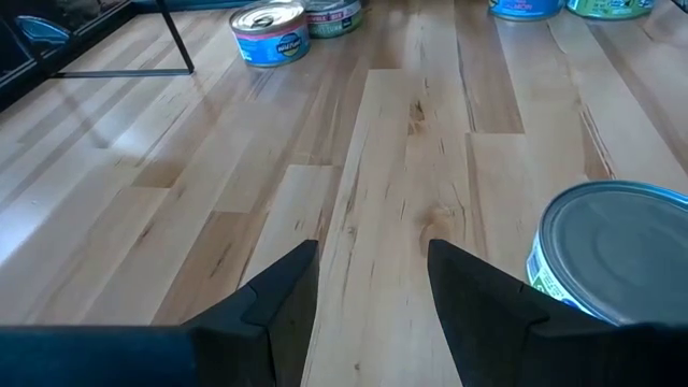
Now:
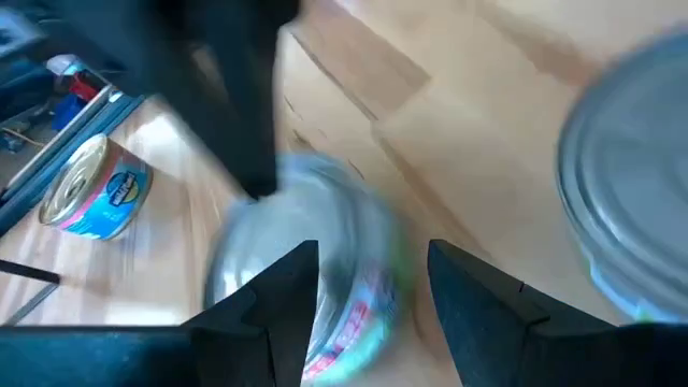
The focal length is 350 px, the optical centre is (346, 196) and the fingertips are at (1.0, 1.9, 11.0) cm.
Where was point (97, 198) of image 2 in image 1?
[273, 37]
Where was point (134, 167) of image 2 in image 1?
[304, 37]
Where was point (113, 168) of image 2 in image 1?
[295, 28]
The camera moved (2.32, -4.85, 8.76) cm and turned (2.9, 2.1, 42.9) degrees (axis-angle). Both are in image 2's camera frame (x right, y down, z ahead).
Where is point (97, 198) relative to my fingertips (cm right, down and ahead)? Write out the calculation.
Match in image 1: (273, 37)
Lens distortion: small
Corrected for the turn = (273, 37) rotated by (-2.9, -2.1, -42.9) degrees = (179, 150)
Shift in x = 179 - 97 = 82 px
Pixels from centre = 179 - 346 = -167 px
Depth = (focal length * move right - pixels from centre * move ahead) / shift = (350 * 2.32 - (-167) * 8.76) / 82 = (812 - (-1462.92)) / 82 = 2274.92 / 82 = 27.7 cm
Right of the camera ≈ -20.0 cm
Down from the camera ≈ 0.1 cm
Offset = (right, down, depth) - fingertips = (-20.0, 0.1, 27.7) - (1.0, 1.9, 11.0) = (-21.0, -1.8, 16.7) cm
Between the fingers? no
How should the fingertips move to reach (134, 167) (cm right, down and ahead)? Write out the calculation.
Match in image 1: (304, 37)
Lens distortion: small
Corrected for the turn = (304, 37) rotated by (-2.9, -2.1, -42.9) degrees = (203, 129)
Shift in x = 203 - 134 = 69 px
Pixels from centre = 203 - 346 = -143 px
Depth = (focal length * move right - pixels from centre * move ahead) / shift = (350 * 2.32 - (-143) * 8.76) / 69 = (812 - (-1252.68)) / 69 = 2064.68 / 69 = 29.9 cm
Right of the camera ≈ -18.3 cm
Down from the camera ≈ -2.5 cm
Offset = (right, down, depth) - fingertips = (-18.3, -2.5, 29.9) - (1.0, 1.9, 11.0) = (-19.3, -4.4, 18.9) cm
Between the fingers? no
